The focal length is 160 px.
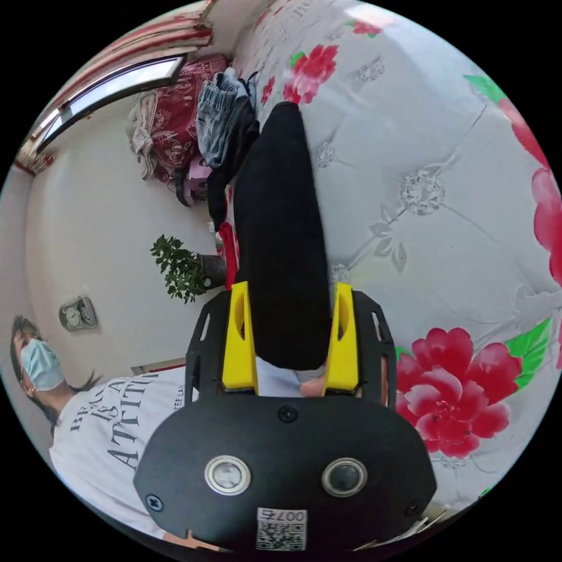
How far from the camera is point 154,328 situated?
40.37 inches

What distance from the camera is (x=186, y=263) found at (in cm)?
76.5

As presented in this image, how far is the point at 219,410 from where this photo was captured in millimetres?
44

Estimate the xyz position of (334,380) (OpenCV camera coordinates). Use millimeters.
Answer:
(21, 38, 59)

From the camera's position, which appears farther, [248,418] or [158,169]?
[158,169]

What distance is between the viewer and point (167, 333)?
1.085m

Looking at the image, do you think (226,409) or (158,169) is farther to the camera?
(158,169)

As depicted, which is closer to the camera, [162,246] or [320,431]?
[320,431]

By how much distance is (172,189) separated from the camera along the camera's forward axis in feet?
2.923

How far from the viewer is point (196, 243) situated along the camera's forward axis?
1078 mm

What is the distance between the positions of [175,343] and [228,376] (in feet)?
4.727

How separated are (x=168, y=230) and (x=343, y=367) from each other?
4.257 ft

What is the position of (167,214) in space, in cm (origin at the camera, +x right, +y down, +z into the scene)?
(-81.2, -50.9, 92.3)

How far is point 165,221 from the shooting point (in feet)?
3.051

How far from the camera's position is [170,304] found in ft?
3.497

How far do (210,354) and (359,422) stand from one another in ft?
0.222

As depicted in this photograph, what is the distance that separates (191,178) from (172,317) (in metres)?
0.983

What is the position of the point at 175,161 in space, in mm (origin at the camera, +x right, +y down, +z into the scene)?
(-591, -694, 629)

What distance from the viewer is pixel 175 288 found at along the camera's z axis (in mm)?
787

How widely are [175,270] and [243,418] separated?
3.023 feet

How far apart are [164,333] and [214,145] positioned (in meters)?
1.295
